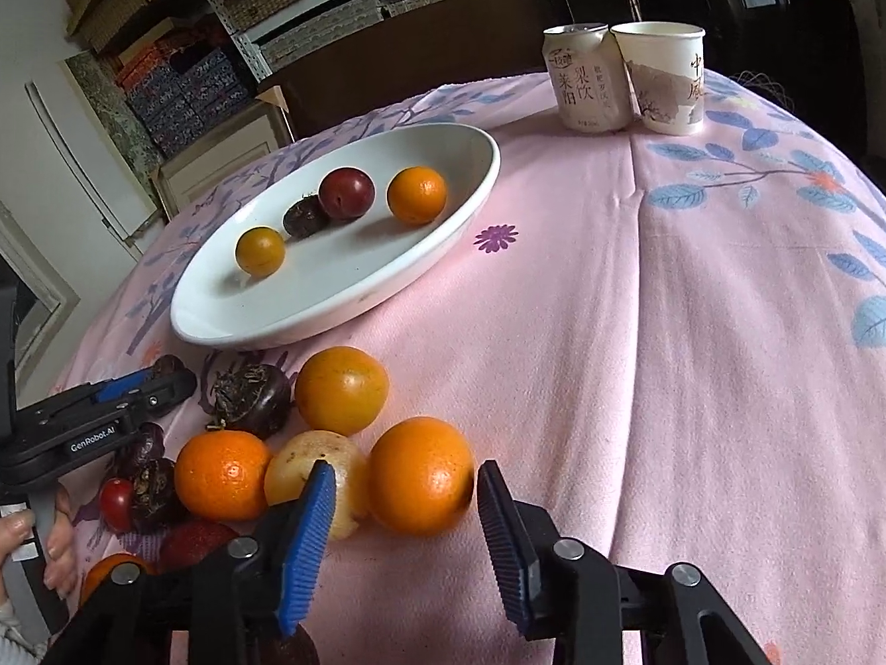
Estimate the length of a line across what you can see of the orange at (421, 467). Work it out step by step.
True span ≈ 3.8 cm
Endpoints: (421, 416), (421, 536)
Apparent span = 536 - 416 = 120 px
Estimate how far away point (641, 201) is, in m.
0.19
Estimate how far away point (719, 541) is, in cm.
8.6
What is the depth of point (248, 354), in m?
0.24
